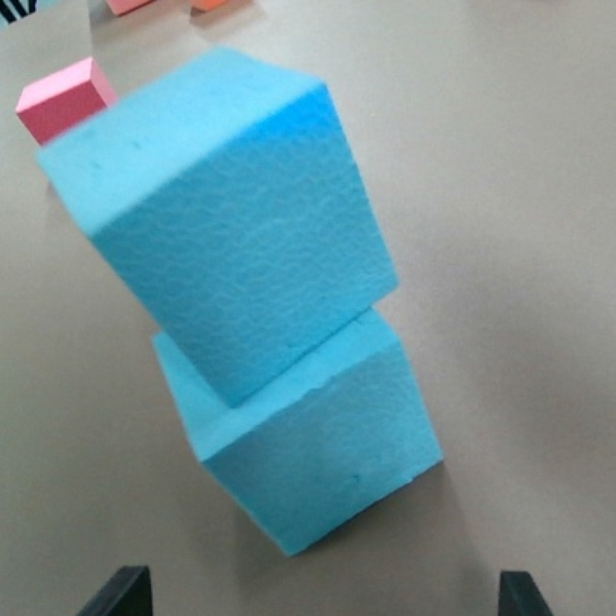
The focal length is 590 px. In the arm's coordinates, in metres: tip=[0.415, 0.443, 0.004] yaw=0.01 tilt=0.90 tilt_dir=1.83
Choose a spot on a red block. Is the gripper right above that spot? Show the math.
Red block: at (66, 98)
Going straight down, the gripper lands at: (347, 601)
Gap right in the image ≈ -0.192 m
Gap up in the image ≈ 0.357 m
Image right, in the arm's axes = (cos(yaw), sin(yaw)) = (cos(0.01), sin(0.01)) = (1.000, 0.010)
Image up, in the arm's axes = (-sin(yaw), cos(yaw)) = (-0.010, 1.000)
Move = gap right * image right + gap up * image up = -0.192 * (1.000, 0.010) + 0.357 * (-0.010, 1.000) = (-0.196, 0.355) m
Goal = tip + move = (0.415, 0.443) + (-0.196, 0.355) = (0.219, 0.798) m
Length of the move = sqrt((-0.196)^2 + 0.355^2) = 0.406 m
Lined up (within 0.02 m)? 0.406 >= 0.02, so no
